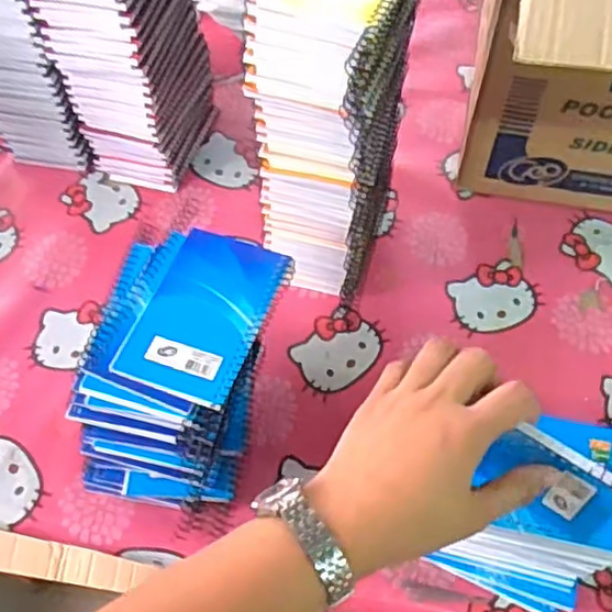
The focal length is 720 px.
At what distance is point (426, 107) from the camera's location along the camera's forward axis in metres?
0.83

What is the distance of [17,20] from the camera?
25.07 inches

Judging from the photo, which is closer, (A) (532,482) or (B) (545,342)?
(A) (532,482)

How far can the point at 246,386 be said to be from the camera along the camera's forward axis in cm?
56.0

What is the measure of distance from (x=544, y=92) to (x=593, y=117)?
4.9 centimetres

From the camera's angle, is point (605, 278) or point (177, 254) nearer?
point (177, 254)

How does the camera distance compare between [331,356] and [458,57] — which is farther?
[458,57]

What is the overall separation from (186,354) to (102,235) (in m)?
0.29

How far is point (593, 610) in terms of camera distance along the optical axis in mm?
516

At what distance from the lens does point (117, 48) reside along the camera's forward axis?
62.8 cm

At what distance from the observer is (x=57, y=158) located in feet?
2.55

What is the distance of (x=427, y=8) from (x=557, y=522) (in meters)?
0.70

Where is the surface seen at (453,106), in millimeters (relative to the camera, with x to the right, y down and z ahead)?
(167, -226, 831)

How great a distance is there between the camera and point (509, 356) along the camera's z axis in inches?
25.32

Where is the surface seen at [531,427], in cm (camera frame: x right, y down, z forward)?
(12.1, 6.6, 38.3)

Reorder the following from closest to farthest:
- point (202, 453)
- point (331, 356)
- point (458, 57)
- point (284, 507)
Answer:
point (284, 507) < point (202, 453) < point (331, 356) < point (458, 57)

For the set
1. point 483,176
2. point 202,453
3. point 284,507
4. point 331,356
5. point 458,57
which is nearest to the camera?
point 284,507

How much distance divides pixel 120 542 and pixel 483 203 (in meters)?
0.48

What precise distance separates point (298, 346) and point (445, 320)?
0.14 meters

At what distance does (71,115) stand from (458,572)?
1.829ft

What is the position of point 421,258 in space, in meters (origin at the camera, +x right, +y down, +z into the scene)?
(0.113, -0.045, 0.706)

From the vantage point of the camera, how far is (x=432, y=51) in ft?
2.88

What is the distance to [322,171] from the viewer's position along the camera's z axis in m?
0.58
